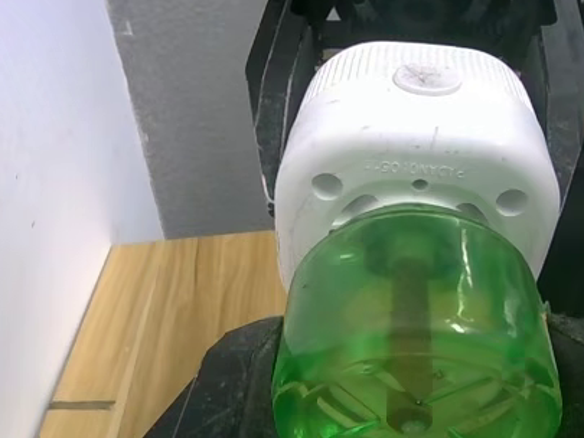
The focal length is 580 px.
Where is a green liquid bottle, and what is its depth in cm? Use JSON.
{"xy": [416, 381], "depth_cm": 7.6}
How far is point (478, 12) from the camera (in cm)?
14.7
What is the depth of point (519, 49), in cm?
14.6
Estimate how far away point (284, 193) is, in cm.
10.4
